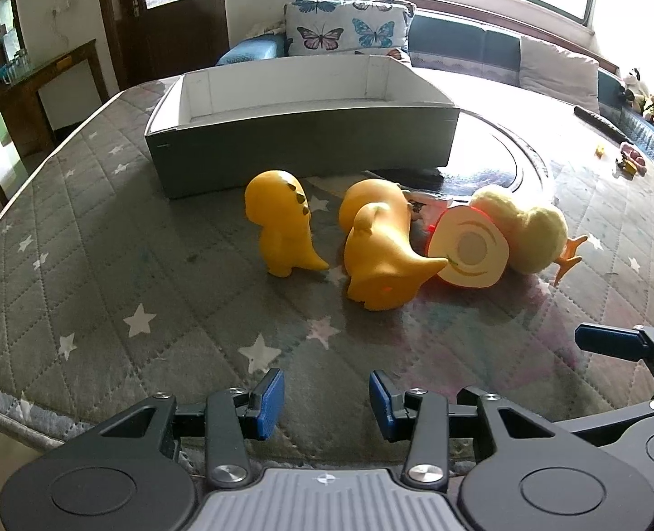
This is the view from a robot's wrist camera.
How far is the grey open box located at (x=298, y=149) to the spot at (x=234, y=169)? No need to be exact. Reply in plain English.
~2 in
From where the camera sits, does the spot at (x=101, y=458) lie nearer than the spot at (x=415, y=266)?
yes
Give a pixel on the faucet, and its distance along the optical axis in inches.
I can't answer that: there isn't a faucet in the photo.
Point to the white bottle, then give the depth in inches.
There isn't a white bottle in this view.
is there a small upright yellow dinosaur here
yes
